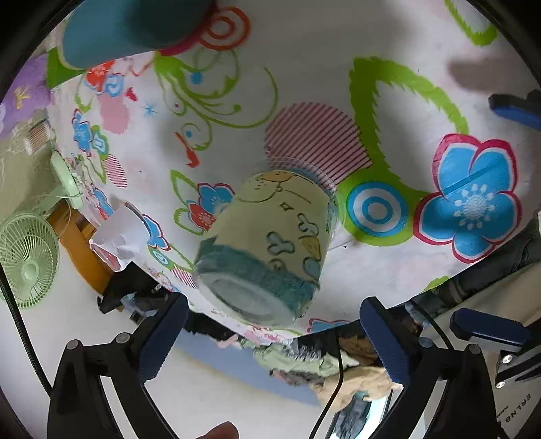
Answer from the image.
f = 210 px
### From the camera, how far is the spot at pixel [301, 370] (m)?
1.040 meters.

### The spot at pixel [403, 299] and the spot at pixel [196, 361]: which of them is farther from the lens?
The spot at pixel [196, 361].

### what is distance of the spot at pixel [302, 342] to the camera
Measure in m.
0.945 meters.

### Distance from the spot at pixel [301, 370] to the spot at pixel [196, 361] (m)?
0.679 meters.

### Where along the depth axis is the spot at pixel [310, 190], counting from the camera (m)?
0.103 meters.

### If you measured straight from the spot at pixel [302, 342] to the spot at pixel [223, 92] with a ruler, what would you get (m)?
1.068 meters.

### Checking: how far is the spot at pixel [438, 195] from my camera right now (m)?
0.087 meters.

